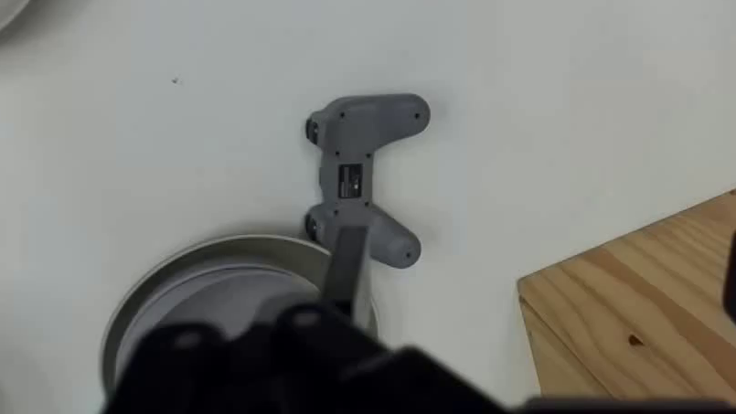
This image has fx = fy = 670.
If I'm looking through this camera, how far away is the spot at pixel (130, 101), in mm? About 515mm.
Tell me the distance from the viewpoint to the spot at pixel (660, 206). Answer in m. The spot at pixel (660, 206) sits about 0.675m away.
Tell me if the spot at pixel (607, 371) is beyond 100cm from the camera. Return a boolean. false
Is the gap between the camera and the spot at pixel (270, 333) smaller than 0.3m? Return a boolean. true
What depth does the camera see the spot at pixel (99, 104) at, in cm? The depth is 51.1cm.
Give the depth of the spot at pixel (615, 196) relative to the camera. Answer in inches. Approximately 25.9in.
